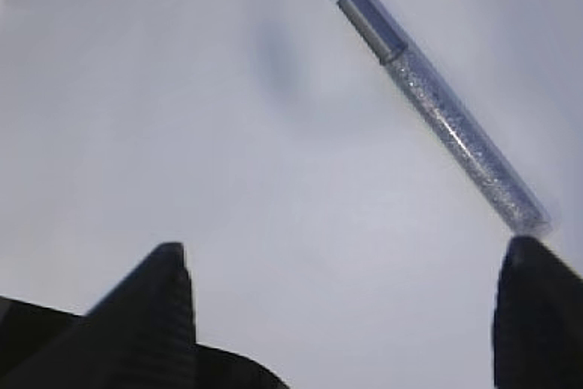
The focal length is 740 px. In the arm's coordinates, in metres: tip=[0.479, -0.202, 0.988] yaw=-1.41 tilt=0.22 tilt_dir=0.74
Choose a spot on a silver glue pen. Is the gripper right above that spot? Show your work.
Silver glue pen: pixel (409, 67)
Going straight down, the gripper lands at: (384, 59)
Offset right in the image ≈ 0.010 m
Offset up in the image ≈ -0.004 m
Image right, in the arm's axes = (cos(yaw), sin(yaw)) = (cos(-1.41), sin(-1.41)) = (0.160, -0.987)
Image up, in the arm's axes = (-sin(yaw), cos(yaw)) = (0.987, 0.160)
Move = offset right × image right + offset up × image up = 0.010 × (0.160, -0.987) + (-0.004) × (0.987, 0.160) = (-0.002, -0.011) m
Goal = tip + move = (0.479, -0.202) + (-0.002, -0.011) = (0.477, -0.213) m
Length of the move = √((-0.002)² + (-0.011)²) = 0.011 m
Lined up (within 0.02 m)? 0.011 < 0.02, so yes
